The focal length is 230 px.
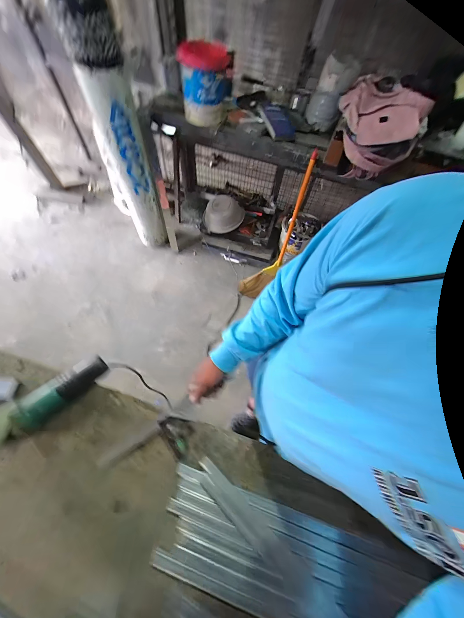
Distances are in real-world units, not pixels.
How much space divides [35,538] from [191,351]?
0.948m

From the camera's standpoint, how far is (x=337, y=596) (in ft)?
1.370

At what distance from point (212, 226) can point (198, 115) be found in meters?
0.598

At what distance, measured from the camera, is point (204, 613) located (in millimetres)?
399

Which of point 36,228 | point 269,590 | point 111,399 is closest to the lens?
point 269,590

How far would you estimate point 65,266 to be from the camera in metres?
1.593

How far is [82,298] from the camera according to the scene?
5.027 feet

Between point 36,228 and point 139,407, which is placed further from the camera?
point 36,228

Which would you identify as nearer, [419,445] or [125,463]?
[419,445]

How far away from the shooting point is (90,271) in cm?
163.6

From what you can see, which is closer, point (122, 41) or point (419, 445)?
point (419, 445)

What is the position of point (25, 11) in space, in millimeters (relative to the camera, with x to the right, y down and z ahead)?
(-1239, -1785, 1379)

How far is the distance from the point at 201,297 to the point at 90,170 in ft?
5.818

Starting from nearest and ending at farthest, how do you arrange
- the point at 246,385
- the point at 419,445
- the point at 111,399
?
1. the point at 419,445
2. the point at 111,399
3. the point at 246,385

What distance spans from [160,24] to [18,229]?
158.0 centimetres

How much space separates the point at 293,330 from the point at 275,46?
4.951ft

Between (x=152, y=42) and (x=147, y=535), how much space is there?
7.459 feet

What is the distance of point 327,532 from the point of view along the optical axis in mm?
461

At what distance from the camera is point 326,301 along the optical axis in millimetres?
281

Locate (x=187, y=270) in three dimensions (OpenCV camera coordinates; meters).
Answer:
(-0.319, -0.272, 1.633)

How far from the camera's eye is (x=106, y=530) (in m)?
0.464

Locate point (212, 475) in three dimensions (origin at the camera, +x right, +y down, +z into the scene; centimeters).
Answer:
(-4.2, 35.4, 48.9)

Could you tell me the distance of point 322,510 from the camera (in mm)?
489
